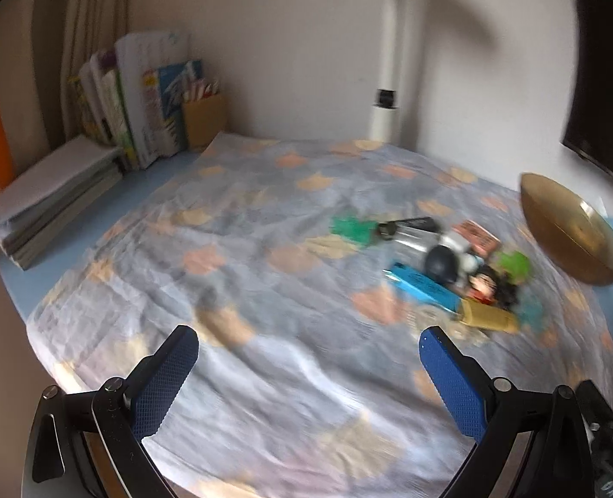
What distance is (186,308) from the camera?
217mm

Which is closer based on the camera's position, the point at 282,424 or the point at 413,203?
the point at 282,424

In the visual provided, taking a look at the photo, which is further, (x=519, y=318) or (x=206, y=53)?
(x=206, y=53)

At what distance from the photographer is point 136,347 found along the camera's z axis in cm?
18.0

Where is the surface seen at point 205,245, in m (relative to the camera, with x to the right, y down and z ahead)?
(-0.114, -0.004, 0.283)

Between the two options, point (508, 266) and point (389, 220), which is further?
point (389, 220)

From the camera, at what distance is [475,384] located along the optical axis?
0.06 m

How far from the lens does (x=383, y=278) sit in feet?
0.82

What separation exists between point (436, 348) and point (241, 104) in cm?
60.2

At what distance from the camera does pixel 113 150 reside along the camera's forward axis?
1.280 feet

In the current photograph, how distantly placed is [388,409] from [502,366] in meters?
0.12

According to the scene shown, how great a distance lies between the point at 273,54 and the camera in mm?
433

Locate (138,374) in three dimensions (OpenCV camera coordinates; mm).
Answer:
(-54, 40, 65)

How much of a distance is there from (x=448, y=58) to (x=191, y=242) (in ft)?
1.71

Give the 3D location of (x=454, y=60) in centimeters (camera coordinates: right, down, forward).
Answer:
(27.0, -34.5, 33.3)

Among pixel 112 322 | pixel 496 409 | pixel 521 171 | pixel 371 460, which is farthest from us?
pixel 521 171

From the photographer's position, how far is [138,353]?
176 millimetres

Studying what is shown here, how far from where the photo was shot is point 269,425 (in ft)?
0.48

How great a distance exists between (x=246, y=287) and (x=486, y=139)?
511 millimetres

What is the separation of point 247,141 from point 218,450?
51.5cm

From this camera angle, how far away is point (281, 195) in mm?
366

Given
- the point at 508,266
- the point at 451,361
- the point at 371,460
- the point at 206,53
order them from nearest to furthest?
the point at 451,361
the point at 371,460
the point at 508,266
the point at 206,53

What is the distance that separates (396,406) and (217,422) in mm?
125
